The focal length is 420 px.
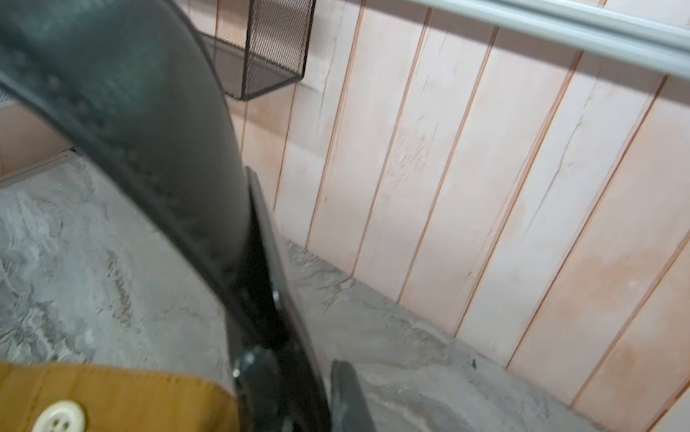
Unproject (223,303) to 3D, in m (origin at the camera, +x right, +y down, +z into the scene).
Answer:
(-0.021, 0.013, 0.073)

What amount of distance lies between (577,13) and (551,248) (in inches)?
8.84

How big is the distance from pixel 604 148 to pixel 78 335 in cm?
56.2

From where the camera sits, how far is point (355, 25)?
0.456 m

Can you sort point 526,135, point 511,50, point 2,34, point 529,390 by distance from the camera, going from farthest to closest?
point 529,390 > point 526,135 > point 511,50 > point 2,34

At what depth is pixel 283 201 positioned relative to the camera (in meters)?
0.619

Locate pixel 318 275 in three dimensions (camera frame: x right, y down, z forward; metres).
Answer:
(-0.039, 0.072, 0.589)

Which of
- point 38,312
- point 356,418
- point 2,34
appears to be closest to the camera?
point 2,34

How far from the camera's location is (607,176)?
0.413 m

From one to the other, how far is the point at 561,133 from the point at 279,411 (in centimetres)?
41.7

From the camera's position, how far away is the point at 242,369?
7.7 cm

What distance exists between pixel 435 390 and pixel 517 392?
0.098 m

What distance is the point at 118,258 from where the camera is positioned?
0.538m

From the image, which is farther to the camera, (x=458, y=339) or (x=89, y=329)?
(x=458, y=339)

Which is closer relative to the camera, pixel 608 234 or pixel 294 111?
pixel 608 234

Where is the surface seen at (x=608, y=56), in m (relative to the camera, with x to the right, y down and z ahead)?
(0.232, -0.134, 0.370)

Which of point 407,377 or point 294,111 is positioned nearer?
point 407,377

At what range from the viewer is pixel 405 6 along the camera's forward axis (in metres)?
0.423

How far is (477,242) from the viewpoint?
0.505m

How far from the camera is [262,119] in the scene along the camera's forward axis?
0.575 m

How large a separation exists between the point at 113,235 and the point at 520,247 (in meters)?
0.520

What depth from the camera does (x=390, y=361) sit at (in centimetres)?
51.2

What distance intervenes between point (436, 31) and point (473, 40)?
39 millimetres
